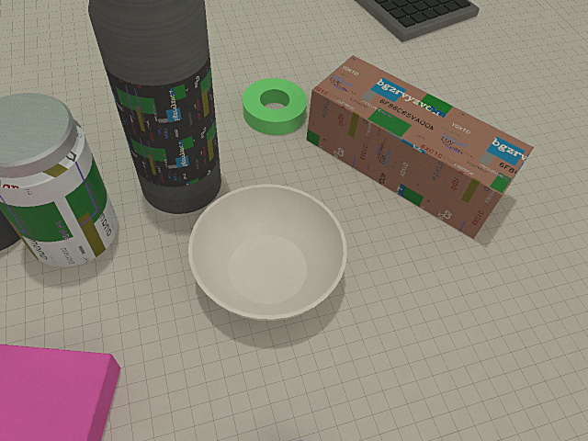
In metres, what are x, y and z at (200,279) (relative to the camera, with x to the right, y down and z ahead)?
(-0.071, 0.045, 0.383)

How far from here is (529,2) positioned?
0.71 meters

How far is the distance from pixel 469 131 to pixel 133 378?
0.35 metres

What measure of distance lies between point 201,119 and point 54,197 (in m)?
0.12

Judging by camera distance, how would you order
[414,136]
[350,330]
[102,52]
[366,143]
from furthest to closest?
1. [366,143]
2. [414,136]
3. [350,330]
4. [102,52]

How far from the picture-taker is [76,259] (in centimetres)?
41.5

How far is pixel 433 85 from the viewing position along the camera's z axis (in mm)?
592

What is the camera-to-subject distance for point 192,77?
0.35m

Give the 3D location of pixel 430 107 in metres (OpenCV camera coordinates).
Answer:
(0.127, -0.105, 0.467)

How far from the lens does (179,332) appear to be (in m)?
0.40

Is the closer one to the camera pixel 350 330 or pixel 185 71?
pixel 185 71

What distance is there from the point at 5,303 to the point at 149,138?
179mm

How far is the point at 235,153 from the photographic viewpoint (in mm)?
512

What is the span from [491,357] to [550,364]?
1.87 inches

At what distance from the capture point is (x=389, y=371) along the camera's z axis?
15.39 inches

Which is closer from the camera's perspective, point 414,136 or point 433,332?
point 433,332

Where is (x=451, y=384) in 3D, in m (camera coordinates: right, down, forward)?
(0.122, 0.127, 0.388)

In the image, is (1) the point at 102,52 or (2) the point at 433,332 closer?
(1) the point at 102,52

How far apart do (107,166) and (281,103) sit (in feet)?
0.65

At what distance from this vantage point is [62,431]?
1.062 feet

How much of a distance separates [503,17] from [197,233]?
0.54 metres

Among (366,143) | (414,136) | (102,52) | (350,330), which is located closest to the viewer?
(102,52)

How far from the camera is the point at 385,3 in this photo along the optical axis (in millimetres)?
655
